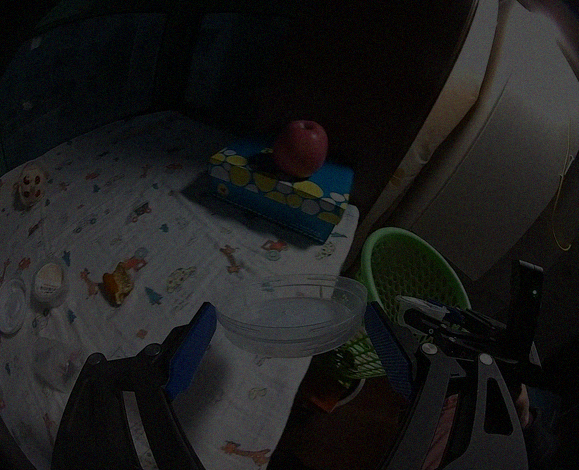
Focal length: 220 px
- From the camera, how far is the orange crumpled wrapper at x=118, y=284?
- 20.5 centimeters
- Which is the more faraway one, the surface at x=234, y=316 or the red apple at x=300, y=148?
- the red apple at x=300, y=148
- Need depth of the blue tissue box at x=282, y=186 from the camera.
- 31.0 centimeters
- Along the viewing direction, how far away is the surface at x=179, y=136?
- 50.0 centimeters
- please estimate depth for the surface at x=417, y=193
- 70.8 centimeters
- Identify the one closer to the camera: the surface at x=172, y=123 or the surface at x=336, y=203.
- the surface at x=336, y=203
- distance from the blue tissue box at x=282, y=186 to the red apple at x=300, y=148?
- 6.1 centimeters
